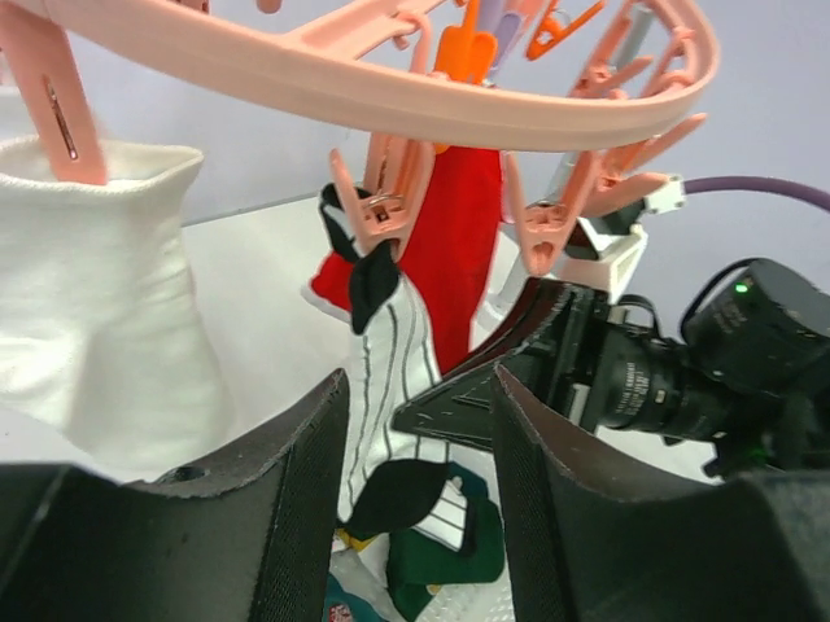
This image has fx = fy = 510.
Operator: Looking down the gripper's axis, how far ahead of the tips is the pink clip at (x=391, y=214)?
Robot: Measured along the approach axis, the fingertips are short of the pink clip at (x=391, y=214) by 66 millimetres.
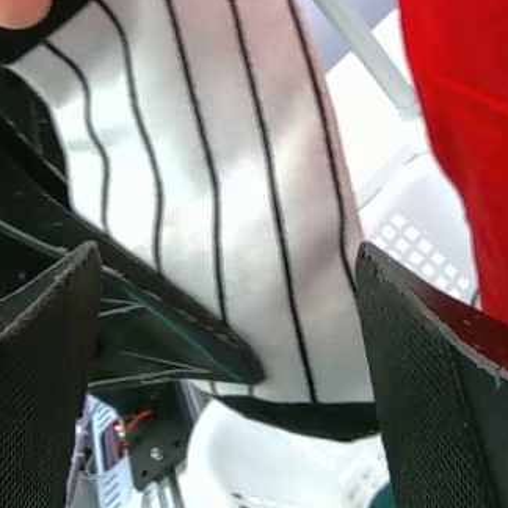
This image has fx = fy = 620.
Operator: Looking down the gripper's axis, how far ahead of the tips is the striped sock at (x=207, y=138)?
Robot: Measured along the approach axis, the fingertips are short of the striped sock at (x=207, y=138) by 17 millimetres.
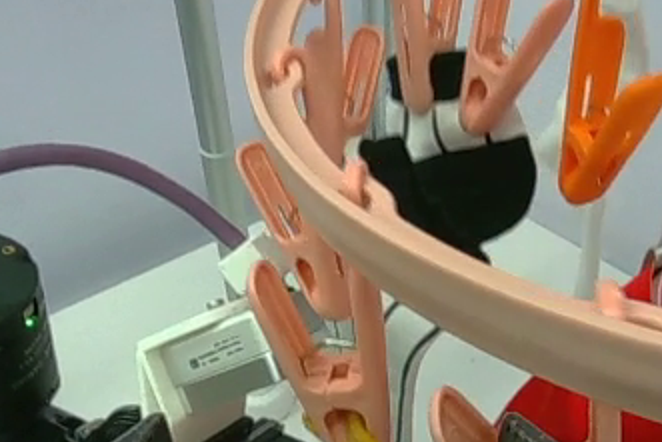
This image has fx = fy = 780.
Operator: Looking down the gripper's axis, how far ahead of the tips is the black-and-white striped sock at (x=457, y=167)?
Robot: Measured along the approach axis, the fingertips are short of the black-and-white striped sock at (x=457, y=167) by 154 millimetres.
